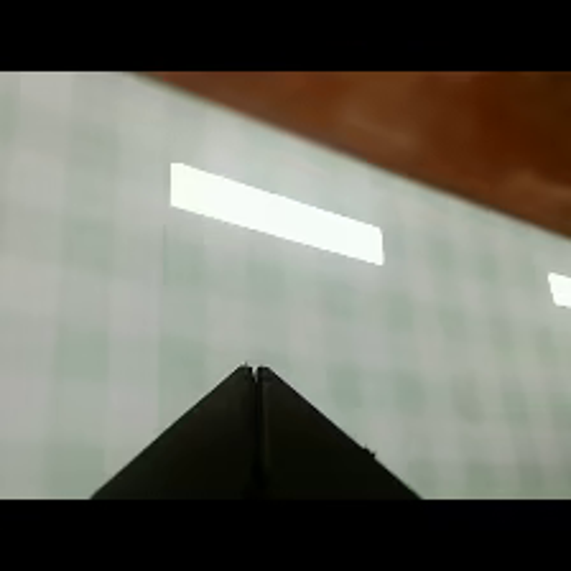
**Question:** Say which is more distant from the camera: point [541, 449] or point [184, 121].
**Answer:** Point [541, 449]

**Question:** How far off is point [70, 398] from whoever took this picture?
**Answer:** About 15.9 in

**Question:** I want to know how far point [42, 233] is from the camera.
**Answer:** About 16.9 in

